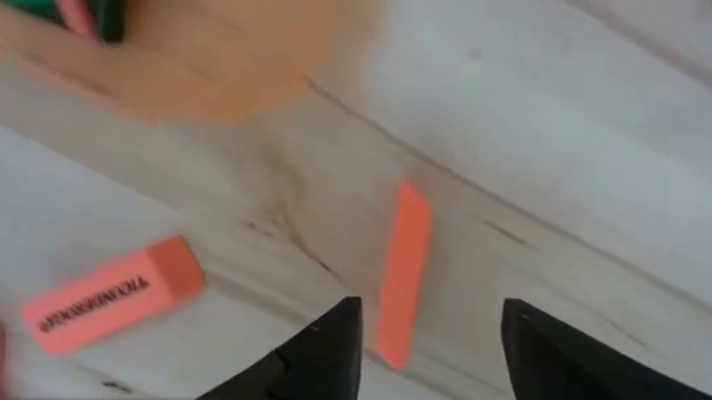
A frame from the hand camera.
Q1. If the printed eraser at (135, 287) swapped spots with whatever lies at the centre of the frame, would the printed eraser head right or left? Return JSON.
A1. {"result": "right"}

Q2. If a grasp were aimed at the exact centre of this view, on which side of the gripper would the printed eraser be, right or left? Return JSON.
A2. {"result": "left"}

